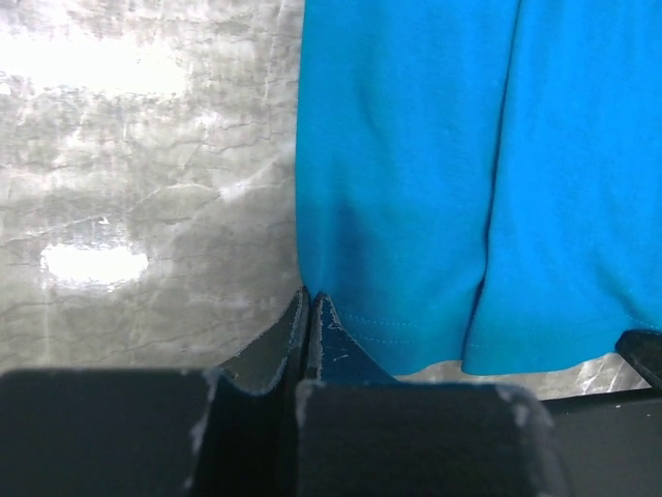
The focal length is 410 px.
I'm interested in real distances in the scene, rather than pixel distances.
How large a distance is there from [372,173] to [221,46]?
0.07 meters

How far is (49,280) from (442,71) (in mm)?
150

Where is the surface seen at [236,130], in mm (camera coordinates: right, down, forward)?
(-31, -40, 135)

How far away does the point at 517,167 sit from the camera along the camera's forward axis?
162 millimetres

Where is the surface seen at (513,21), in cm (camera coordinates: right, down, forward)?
(6.9, -8.6, 15.1)

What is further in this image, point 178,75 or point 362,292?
point 362,292

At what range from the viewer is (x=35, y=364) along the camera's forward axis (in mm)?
129

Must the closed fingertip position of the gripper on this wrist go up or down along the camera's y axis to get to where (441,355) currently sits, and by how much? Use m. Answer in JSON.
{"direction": "down", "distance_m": 0.028}

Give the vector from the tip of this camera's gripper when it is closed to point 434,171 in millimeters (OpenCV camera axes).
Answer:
(46, -48, 5)

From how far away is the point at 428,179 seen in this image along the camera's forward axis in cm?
15.4

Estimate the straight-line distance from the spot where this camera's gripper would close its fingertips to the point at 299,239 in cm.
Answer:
2.2

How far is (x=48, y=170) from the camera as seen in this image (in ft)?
0.39

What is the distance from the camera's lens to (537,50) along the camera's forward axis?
15.5 cm

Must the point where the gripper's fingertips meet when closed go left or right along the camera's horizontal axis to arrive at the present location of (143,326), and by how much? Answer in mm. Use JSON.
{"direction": "left", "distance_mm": 57}

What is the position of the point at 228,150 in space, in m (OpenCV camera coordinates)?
(-0.034, -0.034, 0.135)

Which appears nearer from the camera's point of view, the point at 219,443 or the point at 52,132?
the point at 219,443

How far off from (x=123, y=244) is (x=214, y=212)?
31 millimetres

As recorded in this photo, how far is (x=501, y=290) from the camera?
17.0 cm

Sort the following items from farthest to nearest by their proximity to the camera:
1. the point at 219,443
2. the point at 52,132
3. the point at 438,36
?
the point at 438,36, the point at 52,132, the point at 219,443

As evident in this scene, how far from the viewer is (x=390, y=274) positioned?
15.7cm

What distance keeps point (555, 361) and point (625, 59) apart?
13.7cm

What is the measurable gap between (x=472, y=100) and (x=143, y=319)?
0.467 ft

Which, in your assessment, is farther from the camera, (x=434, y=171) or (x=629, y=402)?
(x=629, y=402)

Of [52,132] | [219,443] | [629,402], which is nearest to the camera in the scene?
[219,443]

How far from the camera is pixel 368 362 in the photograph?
8.3 centimetres

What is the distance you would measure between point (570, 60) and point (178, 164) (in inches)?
6.18

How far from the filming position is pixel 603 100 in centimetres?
17.0
